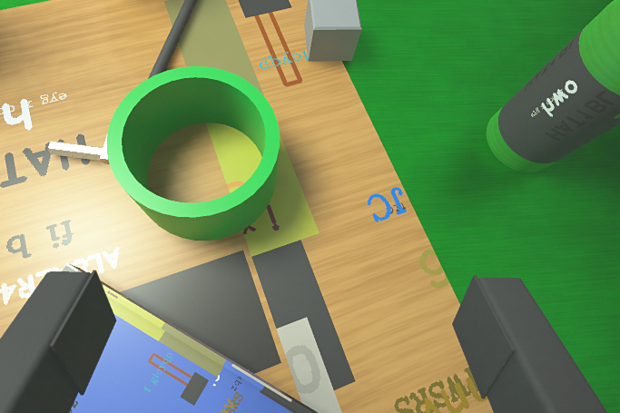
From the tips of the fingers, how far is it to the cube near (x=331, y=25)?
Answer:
Roughly 0.210 m
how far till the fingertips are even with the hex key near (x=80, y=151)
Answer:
Roughly 0.142 m
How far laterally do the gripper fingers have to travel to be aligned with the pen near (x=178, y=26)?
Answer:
Left 0.080 m
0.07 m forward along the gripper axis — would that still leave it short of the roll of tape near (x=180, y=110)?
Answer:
Yep
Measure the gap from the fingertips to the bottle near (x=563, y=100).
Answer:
Roughly 0.201 m
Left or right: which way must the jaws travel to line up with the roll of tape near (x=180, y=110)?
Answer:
Left
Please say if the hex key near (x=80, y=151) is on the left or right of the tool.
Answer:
Left
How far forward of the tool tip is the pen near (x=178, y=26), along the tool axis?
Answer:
Roughly 0.229 m
